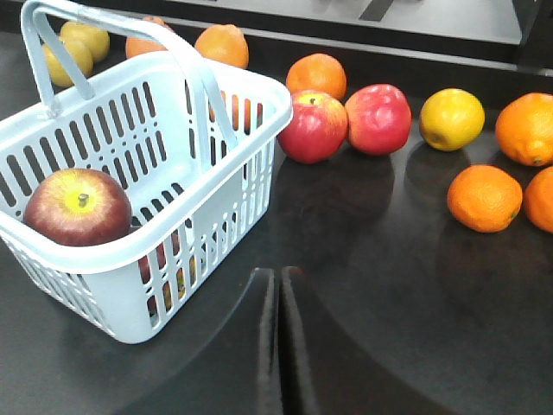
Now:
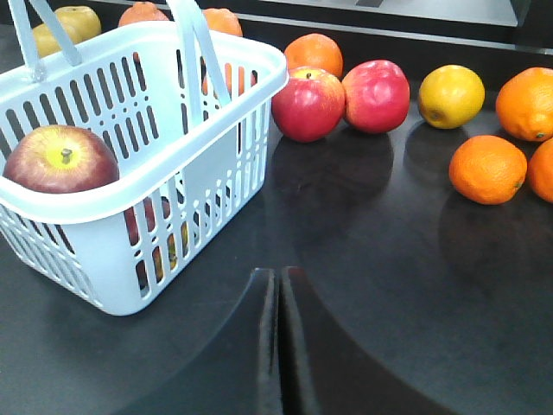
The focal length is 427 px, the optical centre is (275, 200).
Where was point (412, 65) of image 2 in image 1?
[415, 82]
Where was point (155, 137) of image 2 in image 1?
[164, 159]
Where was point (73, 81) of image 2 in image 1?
[86, 114]
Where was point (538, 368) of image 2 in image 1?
[525, 400]
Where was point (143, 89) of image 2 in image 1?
[153, 115]
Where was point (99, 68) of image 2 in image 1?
[111, 100]
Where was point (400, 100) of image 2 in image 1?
[401, 125]
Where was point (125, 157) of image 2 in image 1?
[135, 181]
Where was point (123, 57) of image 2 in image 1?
[134, 87]
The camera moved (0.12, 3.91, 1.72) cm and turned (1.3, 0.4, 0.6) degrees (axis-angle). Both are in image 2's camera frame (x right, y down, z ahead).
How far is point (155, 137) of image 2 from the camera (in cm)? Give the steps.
In image 1: (164, 159)
Lens distortion: small
Corrected for the turn = (164, 159) rotated by (-1.3, -0.4, -0.6) degrees = (161, 170)
Parallax in y = 170 − 137 = 33 px
Pixels from centre = 170 − 200 = -30 px
Depth = (focal length × move down − pixels from centre × move ahead) / parallax = (427 × 3.91 − (-30) × 1.72) / 33 = (1669.57 − (-51.6)) / 33 = 1721.17 / 33 = 52.2 cm
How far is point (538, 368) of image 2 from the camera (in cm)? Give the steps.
In image 1: (525, 400)
Lens distortion: small
Corrected for the turn = (525, 400) rotated by (-1.3, -0.4, -0.6) degrees = (526, 408)
Parallax in y = 408 − 368 = 40 px
Pixels from centre = 408 − 200 = 208 px
Depth = (focal length × move down − pixels from centre × move ahead) / parallax = (427 × 3.91 − 208 × 1.72) / 40 = (1669.57 − 357.76) / 40 = 1311.81 / 40 = 32.8 cm
